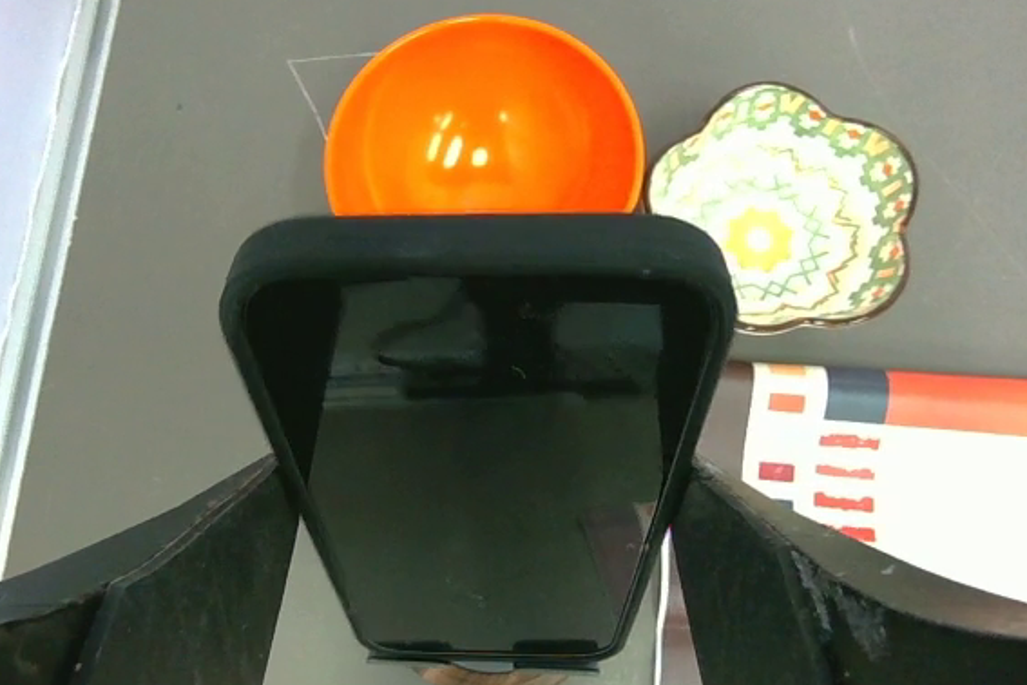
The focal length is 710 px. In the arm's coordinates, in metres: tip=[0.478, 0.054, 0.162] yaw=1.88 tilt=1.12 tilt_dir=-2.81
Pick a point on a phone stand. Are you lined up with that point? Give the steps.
Phone stand: pixel (493, 680)
Going straight down, the gripper lands at: (479, 470)
Gap right in the picture: about -0.003 m
Gap up in the picture: about -0.062 m
Picture right, in the arm's axes = (cos(yaw), sin(yaw)) = (cos(1.88), sin(1.88)) = (-0.304, 0.953)
Picture up, in the arm's axes = (-sin(yaw), cos(yaw)) = (-0.953, -0.304)
Move = gap right * picture right + gap up * picture up = -0.003 * (-0.304, 0.953) + (-0.062) * (-0.953, -0.304) = (0.060, 0.016) m
New position = tip + move = (0.478, 0.054) + (0.060, 0.016) = (0.538, 0.070) m
Distance to move = sqrt(0.060^2 + 0.016^2) = 0.062 m
Lined up (within 0.02 m)? 0.062 >= 0.02, so no
